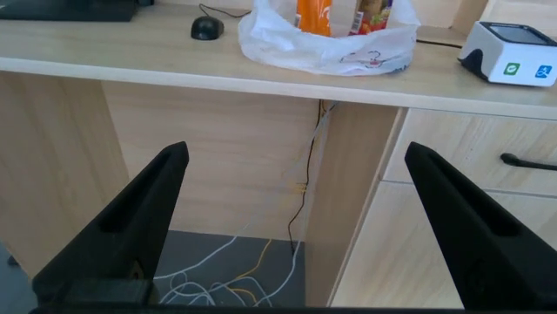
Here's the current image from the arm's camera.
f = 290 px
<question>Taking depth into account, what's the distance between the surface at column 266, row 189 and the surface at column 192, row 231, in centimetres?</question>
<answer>45.2 centimetres</answer>
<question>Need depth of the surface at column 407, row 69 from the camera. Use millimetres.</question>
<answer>455 millimetres</answer>
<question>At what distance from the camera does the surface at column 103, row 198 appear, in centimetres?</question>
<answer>98.4 centimetres</answer>
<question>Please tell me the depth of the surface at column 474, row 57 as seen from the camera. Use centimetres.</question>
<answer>45.7 centimetres</answer>
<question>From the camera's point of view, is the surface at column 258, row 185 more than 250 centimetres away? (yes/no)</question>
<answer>no</answer>
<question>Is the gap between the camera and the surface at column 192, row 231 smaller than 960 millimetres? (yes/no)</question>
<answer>no</answer>
